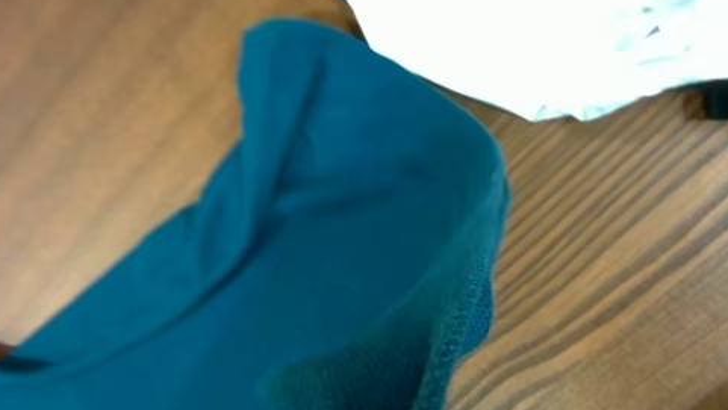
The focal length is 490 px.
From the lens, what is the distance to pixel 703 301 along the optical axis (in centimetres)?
27.9

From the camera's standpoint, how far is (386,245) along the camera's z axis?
1.088 ft

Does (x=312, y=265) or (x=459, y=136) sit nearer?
(x=459, y=136)

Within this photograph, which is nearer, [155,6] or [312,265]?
[312,265]

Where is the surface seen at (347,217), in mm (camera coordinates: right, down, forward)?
(-11, 9, 341)

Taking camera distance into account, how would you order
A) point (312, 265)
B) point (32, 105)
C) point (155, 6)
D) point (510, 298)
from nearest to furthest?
point (510, 298) < point (312, 265) < point (155, 6) < point (32, 105)

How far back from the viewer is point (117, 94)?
402 mm

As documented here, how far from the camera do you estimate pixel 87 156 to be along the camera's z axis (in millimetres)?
410

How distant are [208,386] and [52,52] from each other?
0.994ft

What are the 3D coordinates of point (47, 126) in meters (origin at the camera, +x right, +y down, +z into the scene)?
(-0.263, -0.065, 0.422)

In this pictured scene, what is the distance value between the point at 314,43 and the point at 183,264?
0.186 metres

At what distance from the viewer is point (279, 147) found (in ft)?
1.117

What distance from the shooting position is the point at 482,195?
304 mm

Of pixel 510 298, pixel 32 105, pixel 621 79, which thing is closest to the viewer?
pixel 621 79

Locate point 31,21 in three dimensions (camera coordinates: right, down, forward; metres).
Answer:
(-0.278, -0.153, 0.428)

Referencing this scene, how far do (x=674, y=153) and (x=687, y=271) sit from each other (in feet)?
0.233

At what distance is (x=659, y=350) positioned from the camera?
285 millimetres

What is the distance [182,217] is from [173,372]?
0.399ft

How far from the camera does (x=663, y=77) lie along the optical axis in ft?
0.840

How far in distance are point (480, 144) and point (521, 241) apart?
0.067 meters

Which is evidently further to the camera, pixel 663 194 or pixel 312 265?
pixel 312 265

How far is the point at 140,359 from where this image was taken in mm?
390

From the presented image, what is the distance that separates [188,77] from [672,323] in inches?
14.74
